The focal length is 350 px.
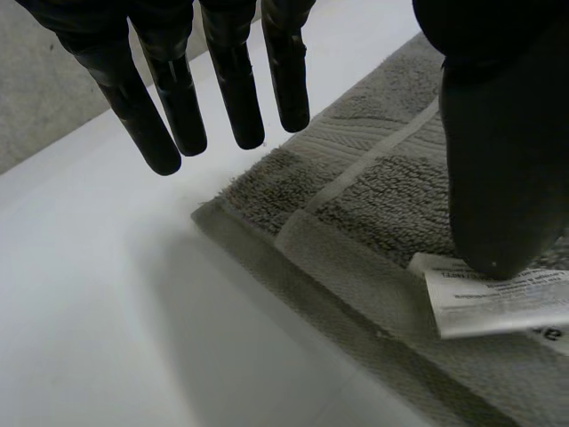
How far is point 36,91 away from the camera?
46.5 cm

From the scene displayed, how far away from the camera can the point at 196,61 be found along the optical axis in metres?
0.550

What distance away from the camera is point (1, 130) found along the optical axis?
1.503 feet

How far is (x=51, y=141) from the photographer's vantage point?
0.494 m

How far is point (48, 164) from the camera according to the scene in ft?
1.347

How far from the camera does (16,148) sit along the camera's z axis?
1.553ft

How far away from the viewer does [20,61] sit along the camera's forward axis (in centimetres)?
44.7

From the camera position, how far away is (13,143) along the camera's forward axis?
0.470 m

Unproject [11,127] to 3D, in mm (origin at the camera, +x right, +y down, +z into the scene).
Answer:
(-367, -119, 463)

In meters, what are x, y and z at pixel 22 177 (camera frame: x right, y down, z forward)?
(-0.308, -0.046, 0.406)

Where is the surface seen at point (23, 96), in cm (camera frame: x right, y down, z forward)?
(-34.8, -16.0, 46.0)

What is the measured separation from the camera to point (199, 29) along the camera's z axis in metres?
0.563
